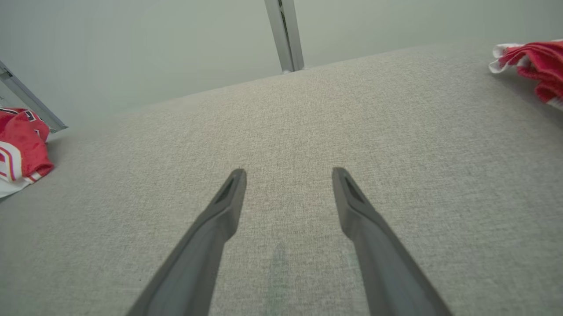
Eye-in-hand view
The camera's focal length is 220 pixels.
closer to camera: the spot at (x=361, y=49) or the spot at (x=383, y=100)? the spot at (x=383, y=100)
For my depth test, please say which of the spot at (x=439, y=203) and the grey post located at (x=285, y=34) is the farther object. the grey post located at (x=285, y=34)
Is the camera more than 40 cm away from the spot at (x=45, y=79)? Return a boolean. true
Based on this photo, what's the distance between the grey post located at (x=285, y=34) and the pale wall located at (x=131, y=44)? 48.7 cm
